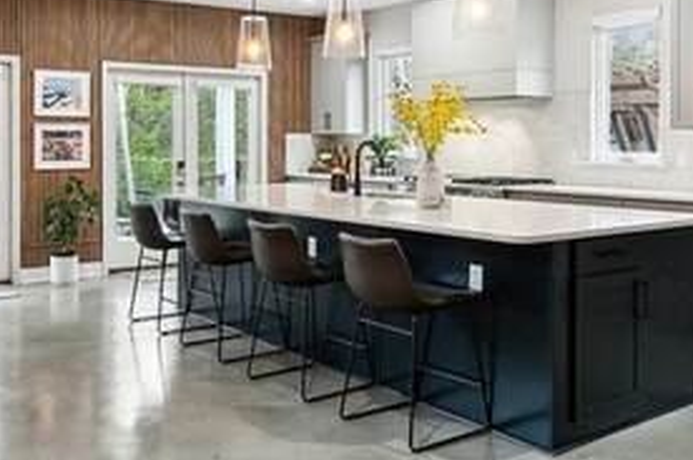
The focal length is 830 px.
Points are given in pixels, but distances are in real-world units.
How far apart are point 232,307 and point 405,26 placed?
3.96m

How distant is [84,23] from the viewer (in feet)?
24.1

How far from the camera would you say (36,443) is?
355 centimetres

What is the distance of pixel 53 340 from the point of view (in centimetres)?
528

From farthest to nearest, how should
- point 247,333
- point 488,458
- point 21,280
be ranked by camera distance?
point 21,280 → point 247,333 → point 488,458

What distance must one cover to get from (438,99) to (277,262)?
1.29m

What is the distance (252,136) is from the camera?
28.8 feet

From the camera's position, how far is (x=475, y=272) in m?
3.92

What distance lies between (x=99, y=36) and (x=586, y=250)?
17.6 ft

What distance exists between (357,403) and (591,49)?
3.88 meters

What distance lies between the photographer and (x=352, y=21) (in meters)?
4.69

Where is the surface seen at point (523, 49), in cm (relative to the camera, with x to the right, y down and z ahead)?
(142, -148, 680)

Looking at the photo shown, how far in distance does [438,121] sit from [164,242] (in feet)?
6.43

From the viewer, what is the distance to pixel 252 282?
541 cm

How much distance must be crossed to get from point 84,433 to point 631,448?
234 centimetres

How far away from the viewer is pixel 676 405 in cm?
430

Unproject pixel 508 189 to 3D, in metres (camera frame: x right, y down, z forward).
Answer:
(1.22, -0.33, 6.57)

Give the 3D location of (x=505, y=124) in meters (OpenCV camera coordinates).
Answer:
(1.37, -0.95, 7.42)

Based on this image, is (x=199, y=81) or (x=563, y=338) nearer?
(x=563, y=338)

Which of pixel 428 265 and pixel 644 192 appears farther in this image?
pixel 644 192

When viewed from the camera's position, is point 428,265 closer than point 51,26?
Yes

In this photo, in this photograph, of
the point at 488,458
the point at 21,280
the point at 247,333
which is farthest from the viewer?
the point at 21,280

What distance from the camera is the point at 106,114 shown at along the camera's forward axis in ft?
24.8
